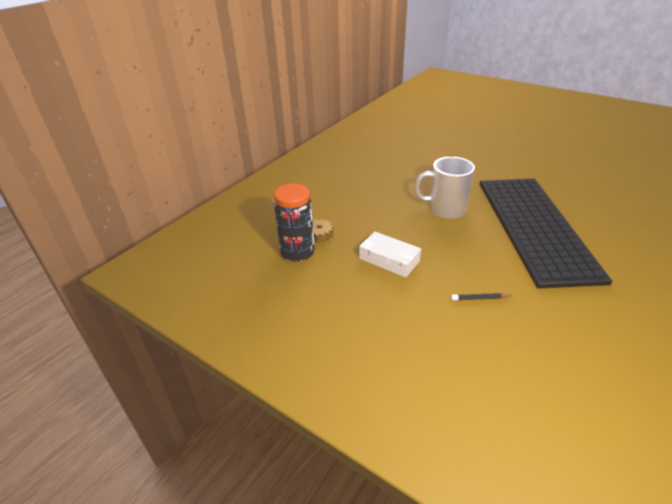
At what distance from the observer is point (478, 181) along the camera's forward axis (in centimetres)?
109.2

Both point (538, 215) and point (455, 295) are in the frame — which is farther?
point (538, 215)

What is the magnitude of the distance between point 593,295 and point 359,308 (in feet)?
1.32

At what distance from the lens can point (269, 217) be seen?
3.261 ft

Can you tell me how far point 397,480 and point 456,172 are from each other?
2.151ft

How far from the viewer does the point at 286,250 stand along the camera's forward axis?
854mm

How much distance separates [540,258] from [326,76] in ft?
3.09

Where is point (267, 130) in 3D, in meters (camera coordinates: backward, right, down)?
(-1.319, -0.199, -0.352)

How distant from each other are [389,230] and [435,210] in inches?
4.64

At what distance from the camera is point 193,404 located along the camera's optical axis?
4.840 feet

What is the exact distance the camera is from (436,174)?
93.5 cm

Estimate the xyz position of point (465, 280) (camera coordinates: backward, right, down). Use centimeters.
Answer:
(-81.9, 23.4, 5.2)

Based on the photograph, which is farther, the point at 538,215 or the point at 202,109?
the point at 202,109

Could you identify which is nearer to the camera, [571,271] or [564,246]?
[571,271]

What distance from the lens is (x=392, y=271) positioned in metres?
0.84

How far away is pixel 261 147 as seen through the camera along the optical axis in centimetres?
132.3

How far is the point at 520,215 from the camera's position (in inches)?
37.18
